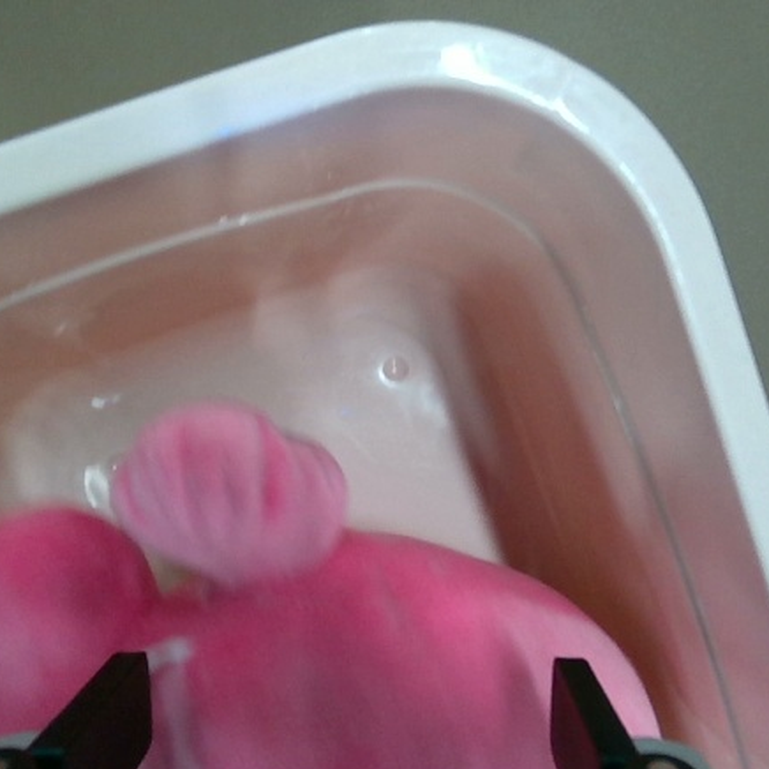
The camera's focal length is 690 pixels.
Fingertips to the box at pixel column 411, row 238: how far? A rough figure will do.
6 in
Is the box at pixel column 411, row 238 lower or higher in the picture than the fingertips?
higher
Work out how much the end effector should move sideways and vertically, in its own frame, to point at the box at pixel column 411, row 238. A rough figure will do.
right: 1 in; up: 5 in
